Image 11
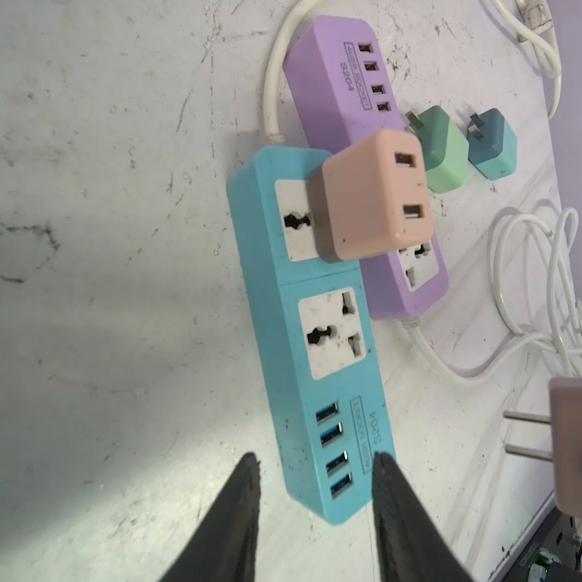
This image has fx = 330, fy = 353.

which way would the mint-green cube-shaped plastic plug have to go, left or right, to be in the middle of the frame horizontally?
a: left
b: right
a
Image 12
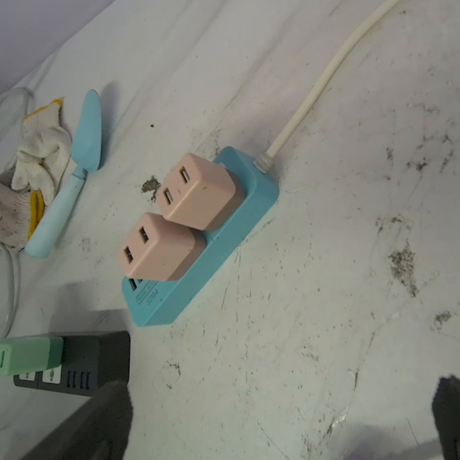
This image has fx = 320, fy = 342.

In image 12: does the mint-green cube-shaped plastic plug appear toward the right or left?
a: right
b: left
b
